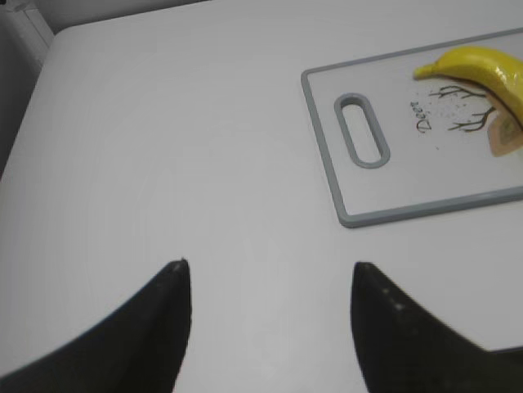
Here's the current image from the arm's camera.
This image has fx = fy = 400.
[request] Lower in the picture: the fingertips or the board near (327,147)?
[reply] The fingertips
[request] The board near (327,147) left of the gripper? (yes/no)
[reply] No
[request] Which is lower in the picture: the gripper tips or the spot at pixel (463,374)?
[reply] The spot at pixel (463,374)
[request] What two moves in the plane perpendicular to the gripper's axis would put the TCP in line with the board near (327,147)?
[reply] Right 6.4 centimetres, down 4.0 centimetres
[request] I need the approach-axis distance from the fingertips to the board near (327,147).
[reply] 31.1 centimetres
